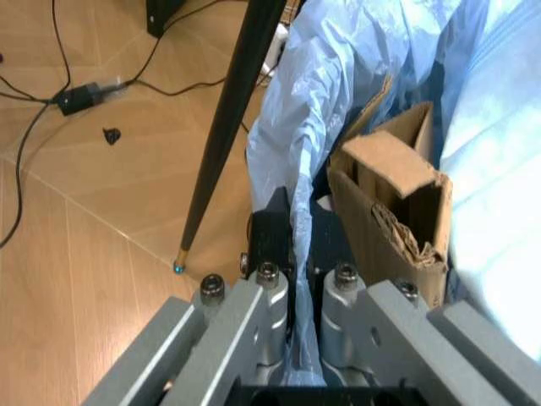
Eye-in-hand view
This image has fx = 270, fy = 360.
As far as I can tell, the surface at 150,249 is 77 centimetres from the camera.
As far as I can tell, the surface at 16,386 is 56 centimetres from the camera.
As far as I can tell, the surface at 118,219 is 77 centimetres from the camera.
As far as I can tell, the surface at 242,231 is 87 centimetres from the camera.
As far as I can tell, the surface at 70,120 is 85 centimetres from the camera.
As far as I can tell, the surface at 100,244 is 73 centimetres from the camera.
